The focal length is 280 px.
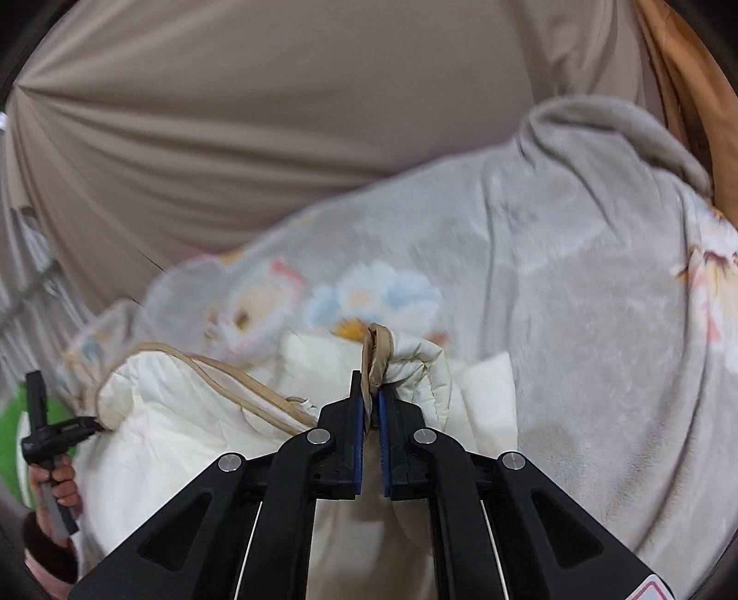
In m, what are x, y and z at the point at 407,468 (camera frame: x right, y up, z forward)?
(0.009, -0.044, 0.069)

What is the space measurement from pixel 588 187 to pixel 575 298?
0.536 ft

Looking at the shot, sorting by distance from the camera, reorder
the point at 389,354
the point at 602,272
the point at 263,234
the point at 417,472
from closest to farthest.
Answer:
1. the point at 417,472
2. the point at 389,354
3. the point at 602,272
4. the point at 263,234

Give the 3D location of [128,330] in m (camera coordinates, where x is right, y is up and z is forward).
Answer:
(-0.624, -0.059, 0.527)

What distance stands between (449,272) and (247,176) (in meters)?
0.393

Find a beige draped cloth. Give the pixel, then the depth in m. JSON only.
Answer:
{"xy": [277, 116], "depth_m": 0.354}

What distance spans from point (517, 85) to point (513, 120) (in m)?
0.067

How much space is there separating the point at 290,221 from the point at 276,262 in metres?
0.110

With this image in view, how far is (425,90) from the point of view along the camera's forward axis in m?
0.336

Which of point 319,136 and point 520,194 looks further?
point 319,136

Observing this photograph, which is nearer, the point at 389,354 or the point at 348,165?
the point at 389,354

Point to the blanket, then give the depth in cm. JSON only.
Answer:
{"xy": [600, 277], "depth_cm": 19.9}

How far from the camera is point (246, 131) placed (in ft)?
1.204

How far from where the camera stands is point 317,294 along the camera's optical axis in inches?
13.38

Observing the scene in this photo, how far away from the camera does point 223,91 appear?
0.985 feet

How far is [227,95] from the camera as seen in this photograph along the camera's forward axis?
1.010 ft

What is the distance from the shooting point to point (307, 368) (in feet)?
0.698

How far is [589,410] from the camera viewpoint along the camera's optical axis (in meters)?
0.133

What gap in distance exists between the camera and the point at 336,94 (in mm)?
337
